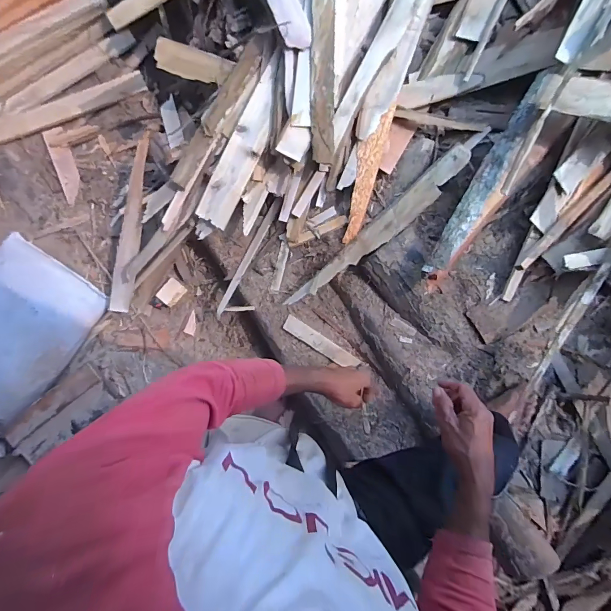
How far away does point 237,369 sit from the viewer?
46.8 cm

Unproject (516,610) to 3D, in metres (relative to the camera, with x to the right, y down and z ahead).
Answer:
(0.668, 0.964, 1.093)

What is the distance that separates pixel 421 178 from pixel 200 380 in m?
0.998

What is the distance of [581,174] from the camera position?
97.8cm

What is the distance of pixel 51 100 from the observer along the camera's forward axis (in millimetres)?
1727

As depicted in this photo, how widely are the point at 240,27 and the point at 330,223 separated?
752 millimetres

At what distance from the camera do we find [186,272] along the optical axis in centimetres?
146.1

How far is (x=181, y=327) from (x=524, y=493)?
1.315 metres

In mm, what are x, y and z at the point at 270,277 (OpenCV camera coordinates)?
(-129, -104, 1268)

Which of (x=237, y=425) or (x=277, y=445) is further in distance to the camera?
(x=237, y=425)

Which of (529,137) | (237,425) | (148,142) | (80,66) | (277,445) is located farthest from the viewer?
(80,66)

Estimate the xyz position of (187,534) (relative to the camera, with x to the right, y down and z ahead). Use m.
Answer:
(-0.070, 0.136, 0.205)

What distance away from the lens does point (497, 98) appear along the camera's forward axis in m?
1.049

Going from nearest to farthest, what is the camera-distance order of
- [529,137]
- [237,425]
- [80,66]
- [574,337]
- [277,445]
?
[277,445] → [237,425] → [529,137] → [574,337] → [80,66]

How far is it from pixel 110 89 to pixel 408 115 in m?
1.473

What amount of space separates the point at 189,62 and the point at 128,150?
1.996ft

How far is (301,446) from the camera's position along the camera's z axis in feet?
1.928

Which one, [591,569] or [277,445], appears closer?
[277,445]

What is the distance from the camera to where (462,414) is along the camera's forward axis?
1.624 feet

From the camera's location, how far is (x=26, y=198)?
1.613 m

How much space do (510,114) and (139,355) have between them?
5.157 feet

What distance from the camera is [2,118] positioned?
1.635 m

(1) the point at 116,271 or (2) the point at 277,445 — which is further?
(1) the point at 116,271
